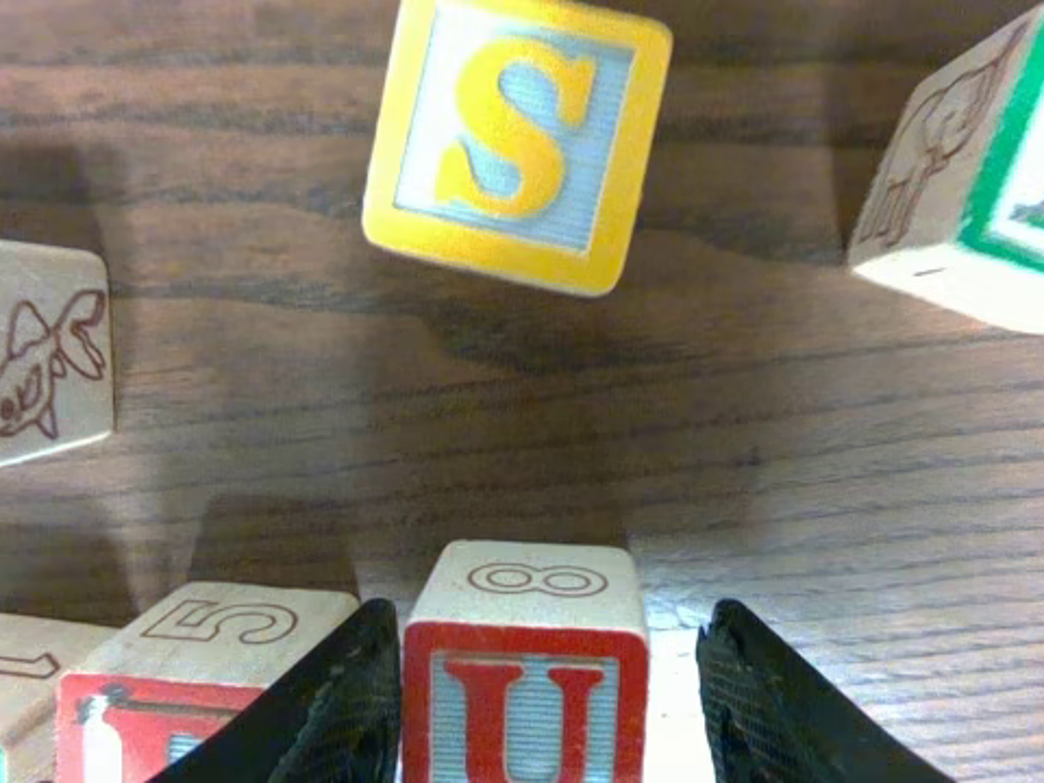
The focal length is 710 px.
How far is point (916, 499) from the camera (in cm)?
11.1
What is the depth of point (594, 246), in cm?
7.9
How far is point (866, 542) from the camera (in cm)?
11.2
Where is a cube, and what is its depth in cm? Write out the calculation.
Position in the image: (527, 77)
Edge pixels: (382, 108), (643, 163)
Size in pixels = sqrt((643 - 382)^2 + (163 - 108)^2) = 267 px
Real size ≈ 3.0 cm
Distance = focal length * real size / size in pixels = 710 * 3.0 / 267 = 8.0 cm
